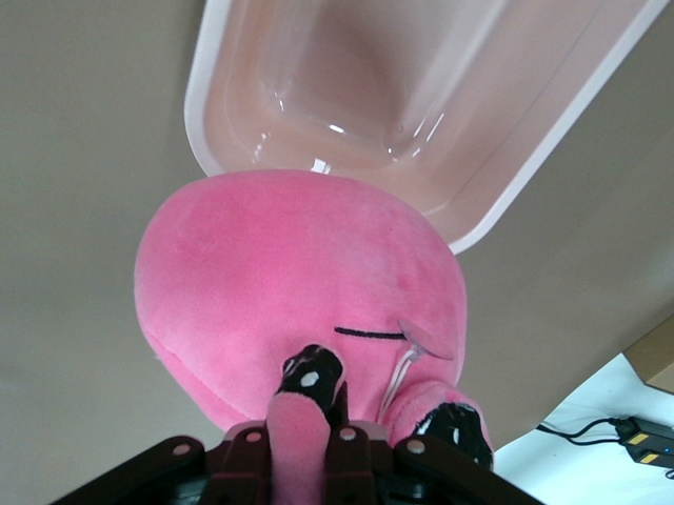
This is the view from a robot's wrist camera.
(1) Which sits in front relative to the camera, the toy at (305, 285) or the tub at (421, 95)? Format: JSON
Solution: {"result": "toy"}
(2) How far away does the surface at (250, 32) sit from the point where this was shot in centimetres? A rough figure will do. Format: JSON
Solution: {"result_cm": 34}
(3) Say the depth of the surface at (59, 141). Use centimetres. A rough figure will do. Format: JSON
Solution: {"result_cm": 40}
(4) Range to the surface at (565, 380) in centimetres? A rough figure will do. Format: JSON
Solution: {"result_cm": 66}
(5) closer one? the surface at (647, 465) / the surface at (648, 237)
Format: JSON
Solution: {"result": "surface at (648, 237)"}
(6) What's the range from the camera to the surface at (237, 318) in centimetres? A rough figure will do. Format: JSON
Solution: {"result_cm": 19}
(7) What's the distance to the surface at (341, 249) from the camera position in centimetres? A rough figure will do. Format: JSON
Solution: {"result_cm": 20}
